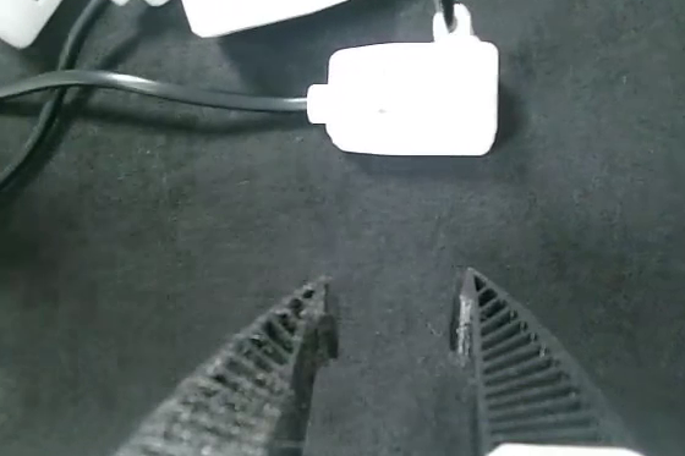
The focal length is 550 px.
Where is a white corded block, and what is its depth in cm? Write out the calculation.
Location: (411, 99)
Edges: (328, 80), (498, 80)
Apparent span = 498 - 328 = 170 px
True span ~ 4.9 cm
Distance = focal length * true span / apparent span = 550 * 4.9 / 170 = 15.9 cm
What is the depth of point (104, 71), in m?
0.19
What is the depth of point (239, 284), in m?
0.18
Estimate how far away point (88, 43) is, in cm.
18.9
